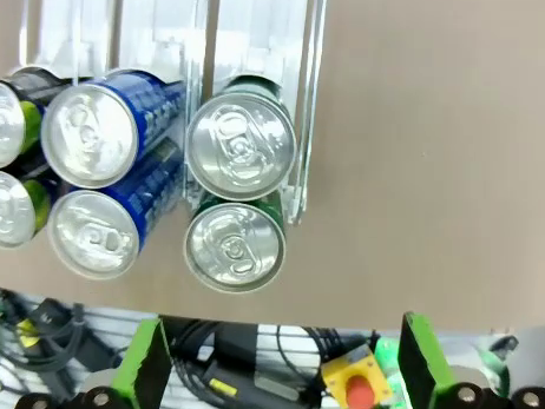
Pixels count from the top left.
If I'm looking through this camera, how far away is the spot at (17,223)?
229 mm

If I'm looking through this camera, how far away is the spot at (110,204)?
206 mm

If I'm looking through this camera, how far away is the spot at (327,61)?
315 mm

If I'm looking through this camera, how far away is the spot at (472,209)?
361 mm

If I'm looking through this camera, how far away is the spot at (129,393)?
97 mm

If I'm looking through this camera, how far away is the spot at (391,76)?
319 mm

